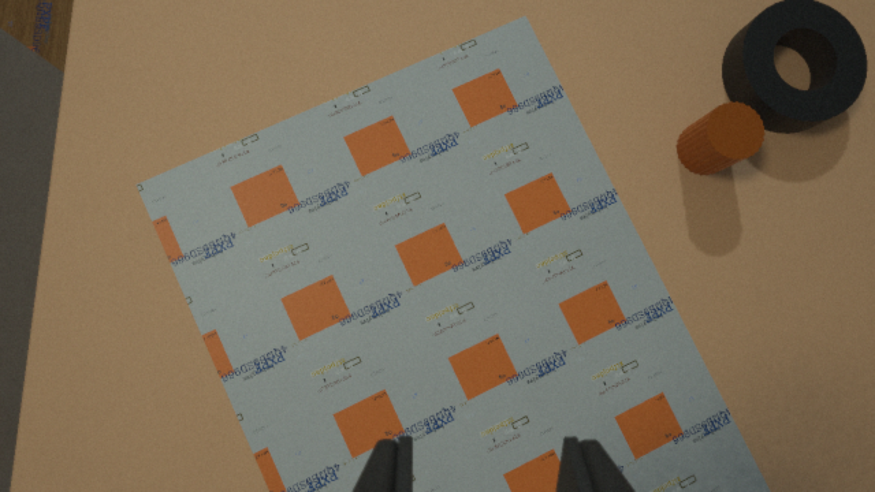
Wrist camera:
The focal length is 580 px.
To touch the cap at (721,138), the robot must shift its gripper 123 mm to the right, 1 mm up and 186 mm forward.
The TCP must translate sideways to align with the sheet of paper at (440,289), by 4 mm to the left.
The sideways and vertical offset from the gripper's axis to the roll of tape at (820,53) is 188 mm to the right and 31 mm up.
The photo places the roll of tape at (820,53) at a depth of 293 mm.
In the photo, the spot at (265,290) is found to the left of the gripper.
